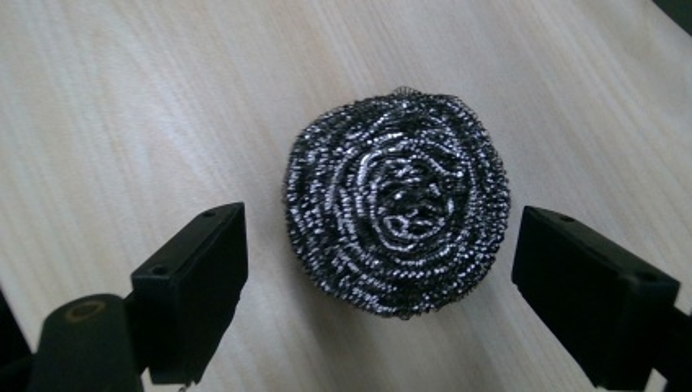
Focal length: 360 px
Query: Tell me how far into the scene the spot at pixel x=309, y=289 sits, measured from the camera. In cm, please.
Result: 12.1 cm
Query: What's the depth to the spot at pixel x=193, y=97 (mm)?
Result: 122 mm
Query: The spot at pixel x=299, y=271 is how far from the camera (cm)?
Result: 12.1 cm
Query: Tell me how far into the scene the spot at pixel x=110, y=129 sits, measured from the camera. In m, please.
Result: 0.122 m
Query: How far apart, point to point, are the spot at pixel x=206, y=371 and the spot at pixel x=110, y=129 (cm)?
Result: 9.0 cm
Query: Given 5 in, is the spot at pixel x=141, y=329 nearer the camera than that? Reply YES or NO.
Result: YES
